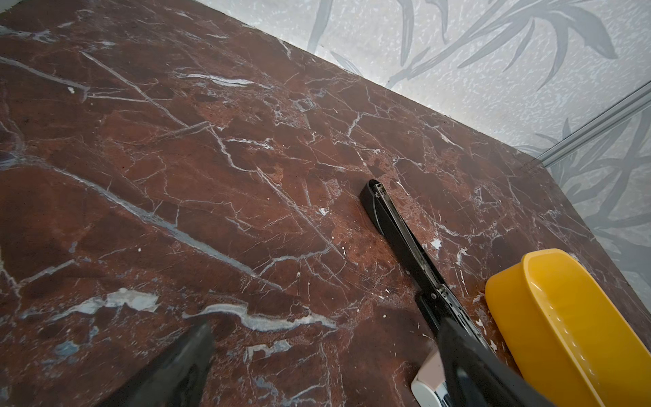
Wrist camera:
Query: How far does the arm still need to advance before the fingertips are even with the yellow tray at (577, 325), in centimeters?
Result: 15.0
Query: Does the yellow tray lie left or right of the jaws?
Result: right
